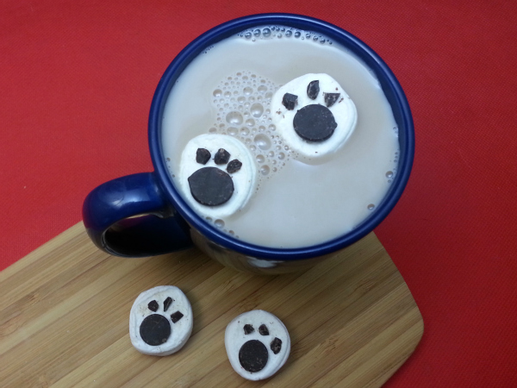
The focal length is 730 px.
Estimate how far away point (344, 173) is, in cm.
27.1
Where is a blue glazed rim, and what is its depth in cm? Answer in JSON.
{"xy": [299, 24], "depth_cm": 28.0}
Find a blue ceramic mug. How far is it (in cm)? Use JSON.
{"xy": [171, 215], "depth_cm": 27.5}
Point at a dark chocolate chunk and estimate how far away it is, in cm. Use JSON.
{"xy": [211, 186], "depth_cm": 25.9}
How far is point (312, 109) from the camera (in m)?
0.266
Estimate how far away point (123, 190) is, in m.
0.259
